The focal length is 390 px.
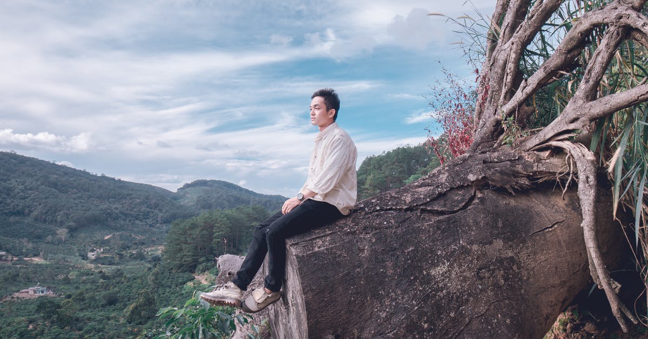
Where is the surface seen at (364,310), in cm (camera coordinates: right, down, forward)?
(27, 92, 255)

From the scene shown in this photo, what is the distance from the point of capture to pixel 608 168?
3279 millimetres

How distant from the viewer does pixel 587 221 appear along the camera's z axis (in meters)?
3.15

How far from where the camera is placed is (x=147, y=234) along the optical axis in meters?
35.1

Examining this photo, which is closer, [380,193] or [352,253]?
[352,253]

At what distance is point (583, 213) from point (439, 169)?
1.18 m

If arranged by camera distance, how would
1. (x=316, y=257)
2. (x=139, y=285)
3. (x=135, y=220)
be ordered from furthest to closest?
(x=135, y=220), (x=139, y=285), (x=316, y=257)

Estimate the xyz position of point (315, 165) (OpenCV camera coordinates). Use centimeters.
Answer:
(-6, -3, 288)

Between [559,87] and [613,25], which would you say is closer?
[613,25]

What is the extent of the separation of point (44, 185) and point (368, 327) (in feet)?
145

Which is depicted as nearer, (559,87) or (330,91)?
(330,91)

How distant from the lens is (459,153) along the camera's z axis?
476 cm

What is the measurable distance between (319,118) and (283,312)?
1.52 metres

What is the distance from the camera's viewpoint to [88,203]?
37.6 meters

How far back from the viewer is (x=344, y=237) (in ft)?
8.93

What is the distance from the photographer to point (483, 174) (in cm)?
333

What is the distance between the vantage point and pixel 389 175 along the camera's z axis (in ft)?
46.6

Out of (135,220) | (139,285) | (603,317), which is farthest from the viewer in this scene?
(135,220)

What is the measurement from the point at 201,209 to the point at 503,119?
120 feet

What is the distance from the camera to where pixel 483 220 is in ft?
10.1

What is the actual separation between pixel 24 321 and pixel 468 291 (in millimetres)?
18010

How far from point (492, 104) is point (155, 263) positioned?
24.6 metres

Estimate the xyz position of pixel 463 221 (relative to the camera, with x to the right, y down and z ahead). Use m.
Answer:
(1.07, 0.40, 3.01)
